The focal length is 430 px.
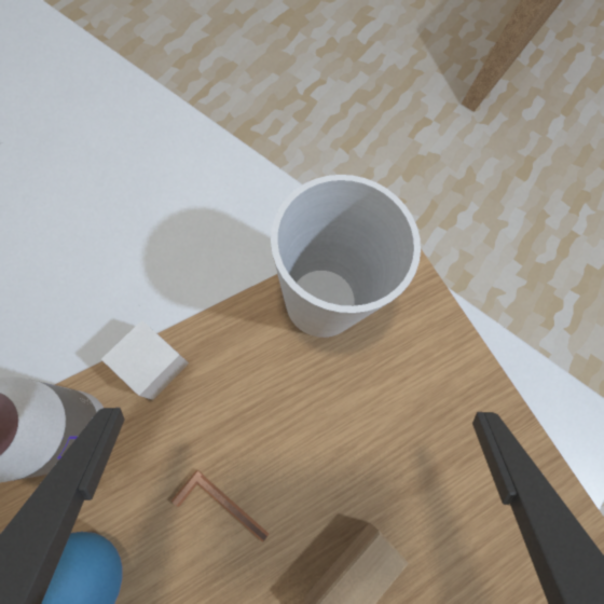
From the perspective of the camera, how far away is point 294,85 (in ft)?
4.389

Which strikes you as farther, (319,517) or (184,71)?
(184,71)

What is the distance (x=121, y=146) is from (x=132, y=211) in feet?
0.179

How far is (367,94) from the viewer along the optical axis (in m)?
1.348

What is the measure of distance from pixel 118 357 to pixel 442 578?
22.0 centimetres

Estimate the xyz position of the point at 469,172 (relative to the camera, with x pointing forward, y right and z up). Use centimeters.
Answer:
(128.9, 50.7, 39.3)

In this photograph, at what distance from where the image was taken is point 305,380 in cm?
26.7

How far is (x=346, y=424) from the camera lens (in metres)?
0.261

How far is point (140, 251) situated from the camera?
0.938 ft

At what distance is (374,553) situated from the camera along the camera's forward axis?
0.721ft

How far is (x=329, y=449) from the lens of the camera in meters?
0.256

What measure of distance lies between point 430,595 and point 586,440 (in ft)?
0.447

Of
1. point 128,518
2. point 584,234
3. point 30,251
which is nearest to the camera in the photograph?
point 128,518

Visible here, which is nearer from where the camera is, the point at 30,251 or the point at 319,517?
the point at 319,517

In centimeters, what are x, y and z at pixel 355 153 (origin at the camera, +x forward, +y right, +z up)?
(127.9, 16.0, 44.5)

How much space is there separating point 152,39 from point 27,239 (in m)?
1.361

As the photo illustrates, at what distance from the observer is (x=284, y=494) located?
247 millimetres
